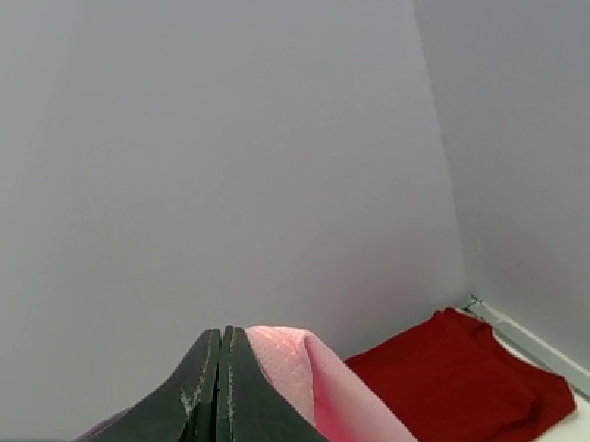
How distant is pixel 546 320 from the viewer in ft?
2.69

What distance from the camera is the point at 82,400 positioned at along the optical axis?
0.74 meters

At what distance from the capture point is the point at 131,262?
70.7 cm

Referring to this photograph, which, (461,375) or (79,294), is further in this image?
(461,375)

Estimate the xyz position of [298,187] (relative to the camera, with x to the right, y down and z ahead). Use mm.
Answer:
(3, -44, 778)

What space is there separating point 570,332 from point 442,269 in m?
0.21

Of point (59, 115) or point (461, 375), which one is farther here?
point (461, 375)

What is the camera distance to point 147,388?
2.552 ft

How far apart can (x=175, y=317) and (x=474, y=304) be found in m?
0.49

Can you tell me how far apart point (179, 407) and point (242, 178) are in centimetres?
65.6

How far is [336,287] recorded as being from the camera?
0.86 metres

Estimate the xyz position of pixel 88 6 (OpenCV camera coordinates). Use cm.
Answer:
(-21.3, -22.0, 59.6)

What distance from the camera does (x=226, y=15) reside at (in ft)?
2.18

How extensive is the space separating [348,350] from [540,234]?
1.092 feet

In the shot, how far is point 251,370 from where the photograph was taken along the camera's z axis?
11.0cm

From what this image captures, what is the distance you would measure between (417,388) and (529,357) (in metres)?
0.17

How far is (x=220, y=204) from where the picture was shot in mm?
736

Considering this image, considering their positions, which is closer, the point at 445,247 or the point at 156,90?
the point at 156,90

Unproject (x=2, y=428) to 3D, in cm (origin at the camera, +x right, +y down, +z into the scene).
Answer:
(-38.0, 26.8, 70.3)

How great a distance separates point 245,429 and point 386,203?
78.2cm

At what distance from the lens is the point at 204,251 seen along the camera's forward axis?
2.453 ft

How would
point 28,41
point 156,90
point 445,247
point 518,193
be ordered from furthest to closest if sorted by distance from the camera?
point 445,247 → point 518,193 → point 156,90 → point 28,41

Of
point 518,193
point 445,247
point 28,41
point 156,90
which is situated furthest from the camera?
point 445,247
